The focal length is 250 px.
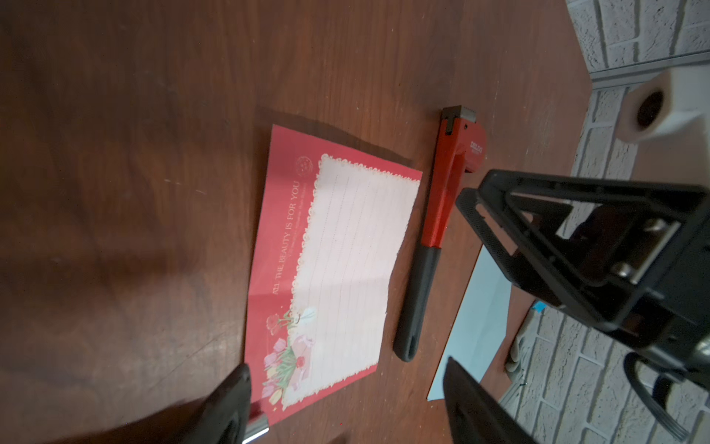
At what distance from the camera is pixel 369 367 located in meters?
0.224

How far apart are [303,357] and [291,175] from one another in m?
0.116

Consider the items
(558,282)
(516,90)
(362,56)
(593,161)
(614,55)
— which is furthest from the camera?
(593,161)

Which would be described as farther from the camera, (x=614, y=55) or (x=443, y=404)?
(x=614, y=55)

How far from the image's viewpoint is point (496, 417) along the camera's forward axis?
6.6 centimetres

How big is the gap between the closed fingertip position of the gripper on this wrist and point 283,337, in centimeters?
7.8

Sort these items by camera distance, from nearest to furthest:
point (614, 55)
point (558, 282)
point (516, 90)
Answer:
1. point (558, 282)
2. point (516, 90)
3. point (614, 55)

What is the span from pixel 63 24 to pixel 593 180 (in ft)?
0.705

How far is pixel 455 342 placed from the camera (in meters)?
0.346

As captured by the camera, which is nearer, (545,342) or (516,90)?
(516,90)

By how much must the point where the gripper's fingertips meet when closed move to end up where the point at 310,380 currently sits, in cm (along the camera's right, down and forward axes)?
(-2.7, 5.1, 8.9)

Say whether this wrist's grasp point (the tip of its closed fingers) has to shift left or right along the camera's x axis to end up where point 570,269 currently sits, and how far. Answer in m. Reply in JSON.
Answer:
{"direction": "right", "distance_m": 0.106}

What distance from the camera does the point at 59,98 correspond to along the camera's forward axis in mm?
84

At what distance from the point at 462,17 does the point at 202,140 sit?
0.774 ft

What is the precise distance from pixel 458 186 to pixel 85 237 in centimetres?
24.0

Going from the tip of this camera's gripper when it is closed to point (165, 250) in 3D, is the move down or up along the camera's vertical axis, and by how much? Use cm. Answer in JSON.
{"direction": "up", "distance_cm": 4.3}

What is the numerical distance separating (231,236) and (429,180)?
173mm

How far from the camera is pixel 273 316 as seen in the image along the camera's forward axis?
15.2 cm

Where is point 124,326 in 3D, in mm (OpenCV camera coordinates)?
(-96, 38, 107)

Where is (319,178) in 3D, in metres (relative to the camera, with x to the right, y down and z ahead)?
(-0.018, -0.030, 0.151)

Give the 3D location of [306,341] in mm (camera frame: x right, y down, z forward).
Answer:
(-29, 71, 173)

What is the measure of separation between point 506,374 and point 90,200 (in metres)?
0.763

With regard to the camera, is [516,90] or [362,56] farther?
[516,90]

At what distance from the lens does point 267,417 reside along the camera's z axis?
0.151 metres

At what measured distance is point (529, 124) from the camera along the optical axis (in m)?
0.367

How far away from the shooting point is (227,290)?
13.2 cm

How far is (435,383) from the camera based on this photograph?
329 mm
